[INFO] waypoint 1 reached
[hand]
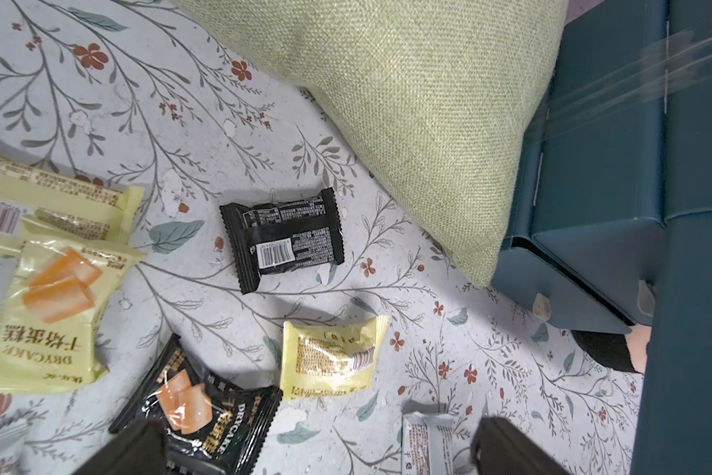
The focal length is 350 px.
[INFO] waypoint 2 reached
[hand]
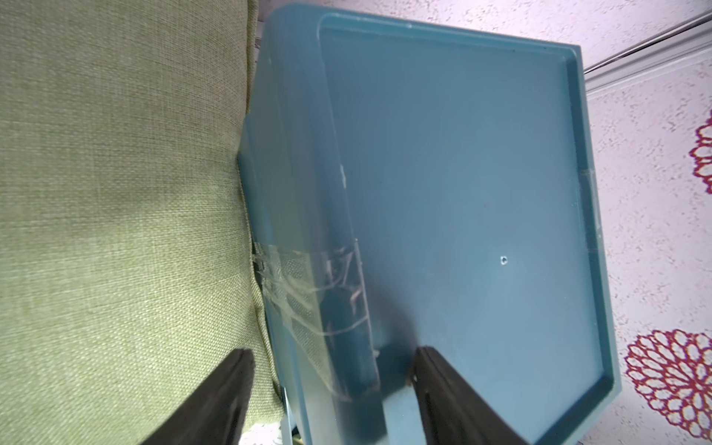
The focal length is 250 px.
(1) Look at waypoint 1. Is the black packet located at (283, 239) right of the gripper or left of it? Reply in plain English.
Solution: To center on the black packet located at (283, 239), the arm must translate left.
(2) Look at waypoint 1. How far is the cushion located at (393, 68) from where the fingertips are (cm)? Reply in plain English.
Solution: The gap from the gripper tips to the cushion located at (393, 68) is around 15.7 cm.
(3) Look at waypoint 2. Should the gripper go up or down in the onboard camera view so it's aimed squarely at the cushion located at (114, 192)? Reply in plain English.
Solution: From the wrist cam's viewpoint, getting the tool on the cushion located at (114, 192) means going up.
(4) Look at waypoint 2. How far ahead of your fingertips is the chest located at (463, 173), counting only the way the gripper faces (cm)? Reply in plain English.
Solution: For the fingertips to be even with the chest located at (463, 173), the arm must advance 4.0 cm.
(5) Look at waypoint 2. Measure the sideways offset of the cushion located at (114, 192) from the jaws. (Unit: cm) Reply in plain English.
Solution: Measured left/right from the fingertips, the cushion located at (114, 192) sits 12.1 cm to the left.
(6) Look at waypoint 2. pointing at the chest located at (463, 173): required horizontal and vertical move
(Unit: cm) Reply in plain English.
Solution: To face the chest located at (463, 173) head-on, the hand should translate 5.3 cm to the right and 5.7 cm up.
